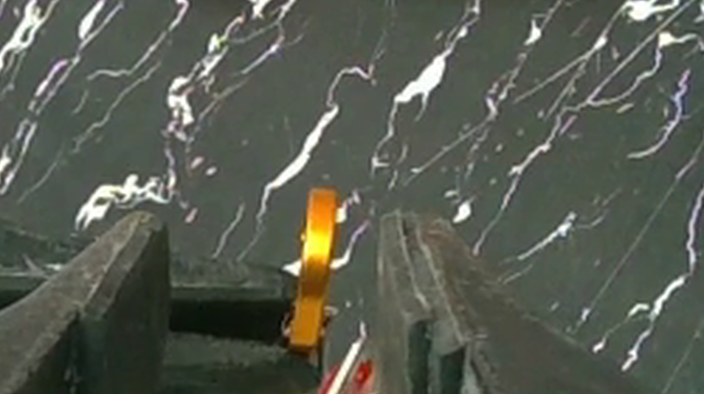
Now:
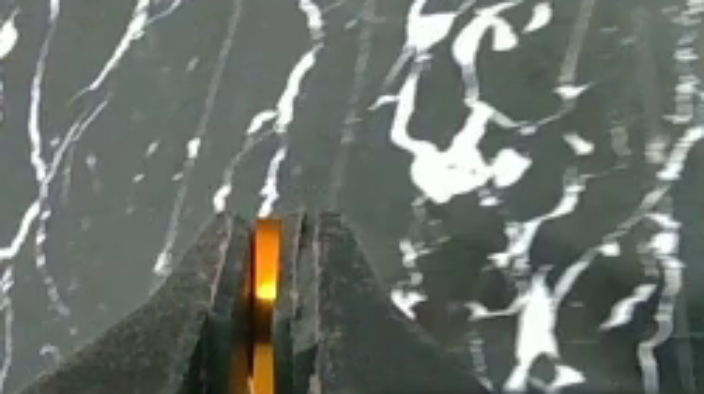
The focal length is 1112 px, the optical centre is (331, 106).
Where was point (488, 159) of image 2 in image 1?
out of view
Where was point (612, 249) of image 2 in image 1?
out of view
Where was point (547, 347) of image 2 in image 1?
out of view
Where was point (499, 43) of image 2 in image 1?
out of view
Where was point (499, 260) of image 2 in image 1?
out of view
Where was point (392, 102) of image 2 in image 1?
out of view
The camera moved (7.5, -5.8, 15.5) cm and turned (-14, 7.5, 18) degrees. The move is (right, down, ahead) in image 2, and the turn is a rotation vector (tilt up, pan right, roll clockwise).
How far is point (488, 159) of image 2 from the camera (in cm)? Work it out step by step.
Same point in image 1: out of view, so can't triangulate
Estimated depth ~ 22.5 cm
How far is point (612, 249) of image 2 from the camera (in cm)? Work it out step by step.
Same point in image 1: out of view, so can't triangulate
Estimated depth ~ 21.2 cm
